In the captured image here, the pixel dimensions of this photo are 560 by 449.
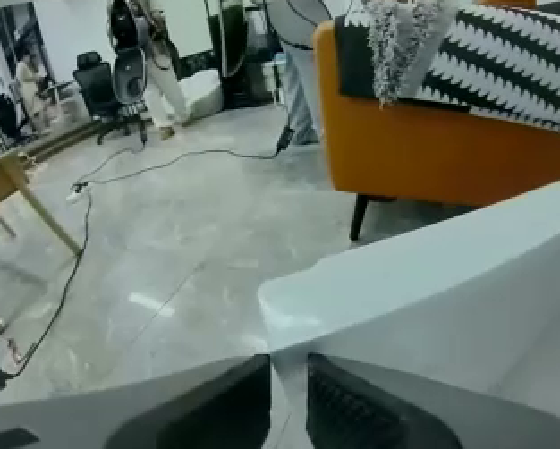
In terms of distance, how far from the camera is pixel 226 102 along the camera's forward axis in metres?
3.015

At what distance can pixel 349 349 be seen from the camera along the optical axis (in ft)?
0.334

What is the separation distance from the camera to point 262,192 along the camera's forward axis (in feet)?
3.628

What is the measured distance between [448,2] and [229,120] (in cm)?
232.5

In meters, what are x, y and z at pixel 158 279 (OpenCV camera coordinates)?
(-0.357, 0.162, 0.750)

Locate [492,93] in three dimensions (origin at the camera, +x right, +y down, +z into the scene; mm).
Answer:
(359, -223, 356)

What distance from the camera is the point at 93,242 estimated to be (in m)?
0.997

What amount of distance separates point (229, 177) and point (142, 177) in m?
0.640

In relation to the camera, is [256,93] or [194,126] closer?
[194,126]

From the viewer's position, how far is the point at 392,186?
0.600 meters

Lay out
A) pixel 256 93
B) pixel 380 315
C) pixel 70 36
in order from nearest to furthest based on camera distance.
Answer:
pixel 380 315 < pixel 256 93 < pixel 70 36

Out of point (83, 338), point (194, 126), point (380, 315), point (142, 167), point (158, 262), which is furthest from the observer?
point (194, 126)

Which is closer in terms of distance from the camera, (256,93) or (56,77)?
(256,93)

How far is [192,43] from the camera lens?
325.8cm

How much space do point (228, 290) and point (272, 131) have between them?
147.9cm

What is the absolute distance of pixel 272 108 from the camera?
267.8 cm

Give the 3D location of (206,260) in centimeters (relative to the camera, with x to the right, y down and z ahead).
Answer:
(-21.9, 10.7, 79.1)

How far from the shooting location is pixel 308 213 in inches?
35.86

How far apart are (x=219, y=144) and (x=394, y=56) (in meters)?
1.591

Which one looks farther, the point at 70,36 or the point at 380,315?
the point at 70,36

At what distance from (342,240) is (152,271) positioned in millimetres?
582

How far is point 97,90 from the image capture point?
2.941m

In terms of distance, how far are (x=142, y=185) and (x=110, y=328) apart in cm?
100.4
